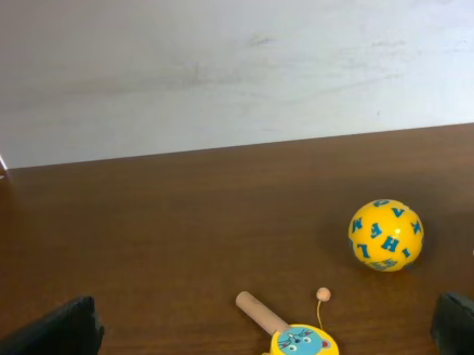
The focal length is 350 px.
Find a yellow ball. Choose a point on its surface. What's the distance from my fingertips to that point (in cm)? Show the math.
Where the fingertips would meet: pixel (267, 312), depth ≈ 9.5 cm
Yellow ball: pixel (384, 232), depth ≈ 31.4 cm
Ahead = object depth − fingertip depth = 31.4 − 9.5 = 21.9 cm
Right of the fingertips ≈ 10.3 cm
Down from the fingertips ≈ 0.6 cm
Total distance = √(ahead² + right² + down²) = √(21.9² + 10.3² + 0.6²) = 24.2 cm
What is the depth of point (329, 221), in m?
0.42
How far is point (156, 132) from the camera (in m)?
0.64
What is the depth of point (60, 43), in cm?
57.7
